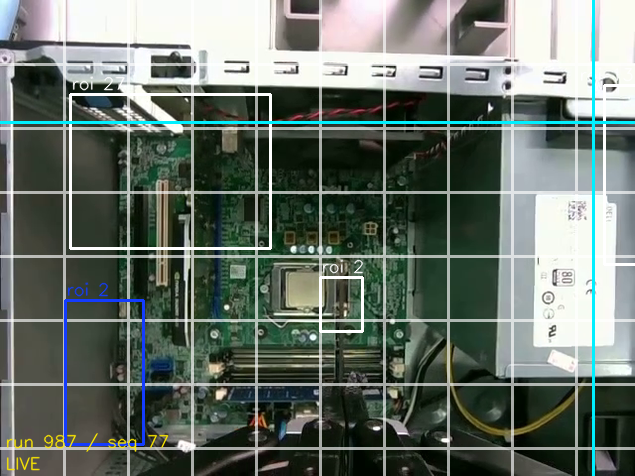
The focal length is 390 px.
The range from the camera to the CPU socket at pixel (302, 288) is 13.0 in.
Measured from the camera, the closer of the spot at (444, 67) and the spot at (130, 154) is the spot at (444, 67).
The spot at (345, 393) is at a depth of 5.9 in.
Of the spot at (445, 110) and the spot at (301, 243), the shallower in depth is the spot at (445, 110).
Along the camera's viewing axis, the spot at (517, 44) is 13.8 in out.
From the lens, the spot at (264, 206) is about 13.1 in away.
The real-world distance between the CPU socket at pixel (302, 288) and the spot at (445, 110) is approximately 7.1 in.
